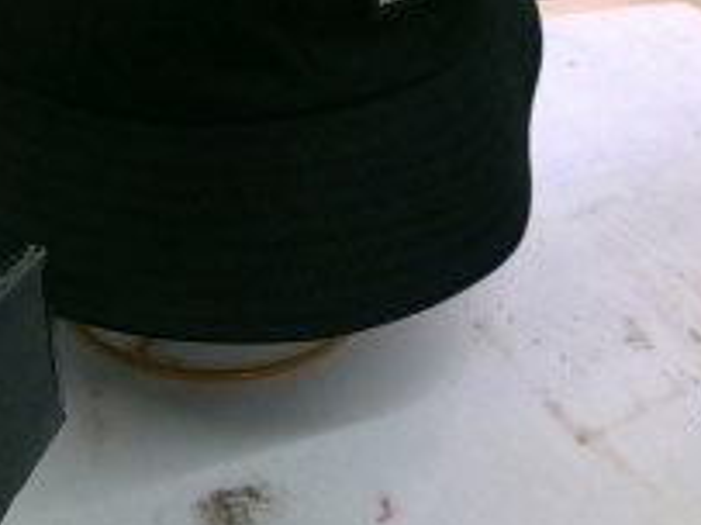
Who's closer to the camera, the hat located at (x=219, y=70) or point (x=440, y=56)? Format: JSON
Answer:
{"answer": "hat located at (x=219, y=70)"}
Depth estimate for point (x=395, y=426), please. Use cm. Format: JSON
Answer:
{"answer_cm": 30.8}
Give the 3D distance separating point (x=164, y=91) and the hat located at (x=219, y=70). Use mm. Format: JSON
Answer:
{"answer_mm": 18}
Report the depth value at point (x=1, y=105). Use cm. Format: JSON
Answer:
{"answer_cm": 22.9}
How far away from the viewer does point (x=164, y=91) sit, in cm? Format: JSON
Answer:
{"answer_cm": 21.7}
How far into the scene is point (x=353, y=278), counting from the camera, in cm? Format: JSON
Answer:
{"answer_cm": 23.0}
